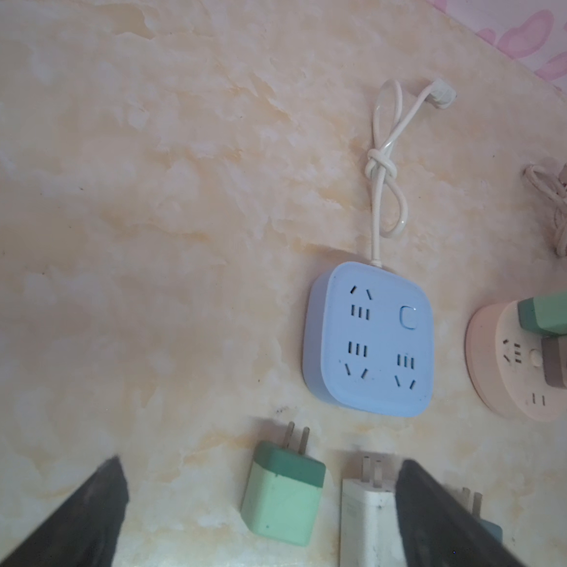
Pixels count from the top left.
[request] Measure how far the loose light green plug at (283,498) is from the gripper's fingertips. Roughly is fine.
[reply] Around 12 centimeters to the loose light green plug at (283,498).
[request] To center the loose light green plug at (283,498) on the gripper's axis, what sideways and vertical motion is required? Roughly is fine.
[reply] The sideways and vertical offset from the gripper's axis to the loose light green plug at (283,498) is 2 centimeters to the right and 10 centimeters down.
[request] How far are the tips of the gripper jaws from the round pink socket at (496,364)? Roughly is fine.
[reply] Distance is 27 centimeters.
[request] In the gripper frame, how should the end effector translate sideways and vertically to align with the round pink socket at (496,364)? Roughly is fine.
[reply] The alignment correction needed for the round pink socket at (496,364) in the gripper's own frame is 20 centimeters to the right and 9 centimeters down.
